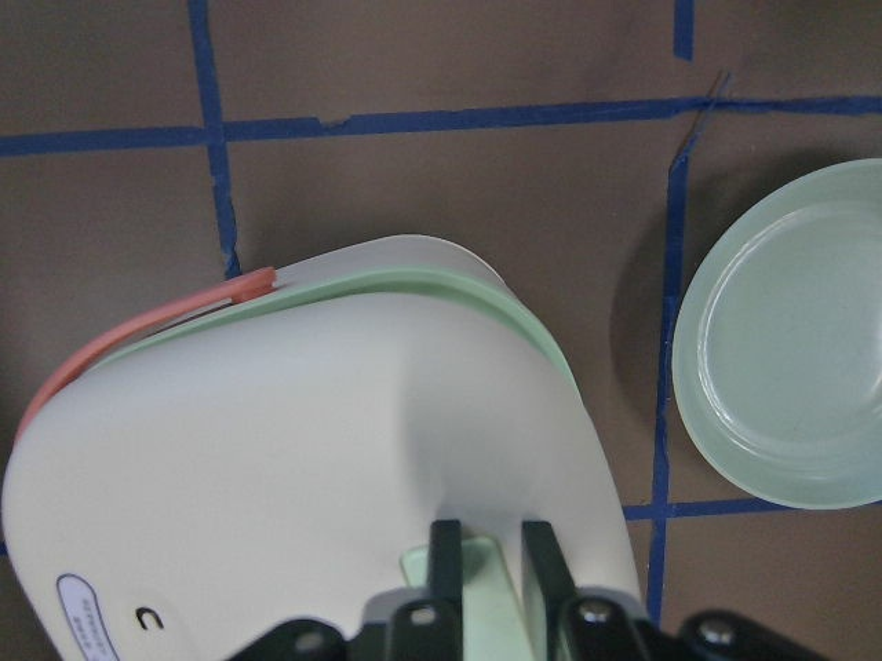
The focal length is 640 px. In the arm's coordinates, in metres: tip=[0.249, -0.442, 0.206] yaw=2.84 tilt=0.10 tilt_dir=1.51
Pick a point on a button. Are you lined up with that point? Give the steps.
Button: pixel (483, 591)
Spot straight below the gripper: (484, 521)
Error right in the image: about -0.004 m
Error up in the image: about 0.014 m, after correcting for the viewing angle (in raw pixels, the point is below the landing spot)
Image right, in the arm's axes = (cos(yaw), sin(yaw)) = (cos(2.84), sin(2.84)) = (-0.955, 0.297)
Image up, in the arm's axes = (-sin(yaw), cos(yaw)) = (-0.297, -0.955)
Move = error right * image right + error up * image up = -0.004 * (-0.955, 0.297) + 0.014 * (-0.297, -0.955) = (0.000, -0.015) m
New position = tip + move = (0.249, -0.442) + (0.000, -0.015) = (0.249, -0.457) m
Distance to move = sqrt(0.000^2 + (-0.015)^2) = 0.015 m
Lined up (within 0.02 m)? 0.015 < 0.02, so yes
